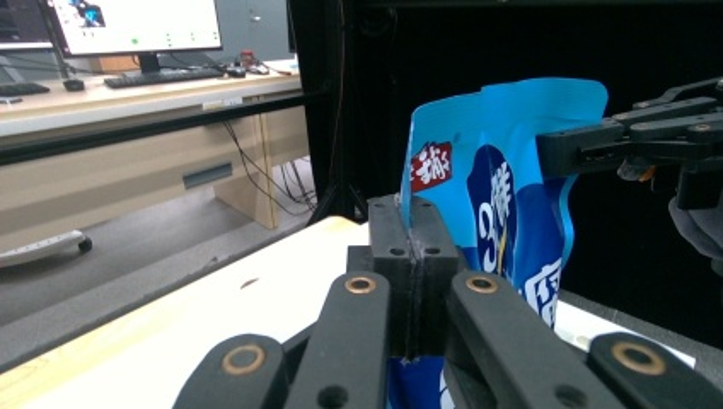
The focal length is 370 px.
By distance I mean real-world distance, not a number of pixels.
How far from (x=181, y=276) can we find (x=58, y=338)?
0.43 meters

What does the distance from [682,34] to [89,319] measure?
1.95m

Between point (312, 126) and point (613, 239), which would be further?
point (312, 126)

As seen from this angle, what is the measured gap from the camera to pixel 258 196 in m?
1.82

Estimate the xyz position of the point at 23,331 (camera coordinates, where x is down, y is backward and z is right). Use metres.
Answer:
(0.441, -1.266, -1.164)

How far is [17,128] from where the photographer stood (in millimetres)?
1020

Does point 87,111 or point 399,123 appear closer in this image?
point 87,111

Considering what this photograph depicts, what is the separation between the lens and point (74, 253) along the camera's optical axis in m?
1.67

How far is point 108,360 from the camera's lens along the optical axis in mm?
427

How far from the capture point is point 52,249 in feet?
5.16

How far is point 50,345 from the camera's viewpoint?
1213 mm

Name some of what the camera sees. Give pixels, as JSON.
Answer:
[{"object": "pouch", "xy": [502, 196]}]

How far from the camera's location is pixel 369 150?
1.63m

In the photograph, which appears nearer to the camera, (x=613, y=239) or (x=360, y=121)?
(x=613, y=239)

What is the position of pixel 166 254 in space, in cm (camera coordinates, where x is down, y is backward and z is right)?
(23.1, -166.6, -88.1)

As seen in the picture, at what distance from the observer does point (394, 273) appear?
8.2cm

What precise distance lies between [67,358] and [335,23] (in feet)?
4.15

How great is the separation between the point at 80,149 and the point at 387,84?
3.528 feet
